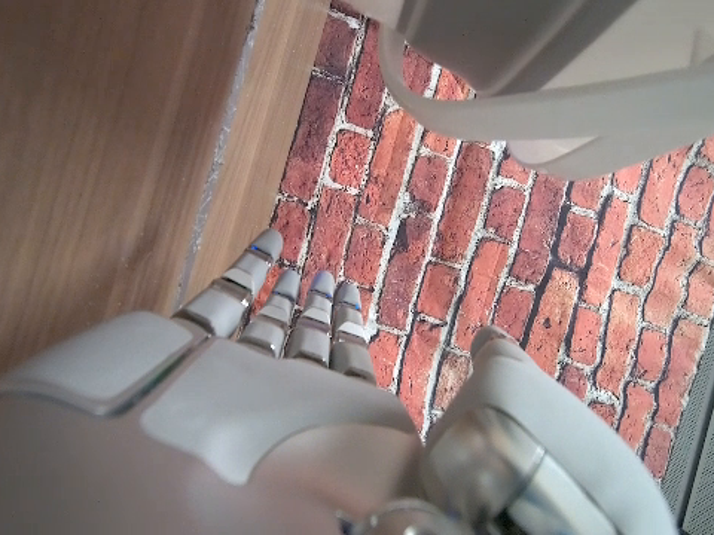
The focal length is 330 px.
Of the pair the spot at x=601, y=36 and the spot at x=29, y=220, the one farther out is the spot at x=29, y=220.
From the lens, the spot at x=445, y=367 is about 0.586 meters away.
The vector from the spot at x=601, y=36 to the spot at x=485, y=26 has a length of 0.037 meters.
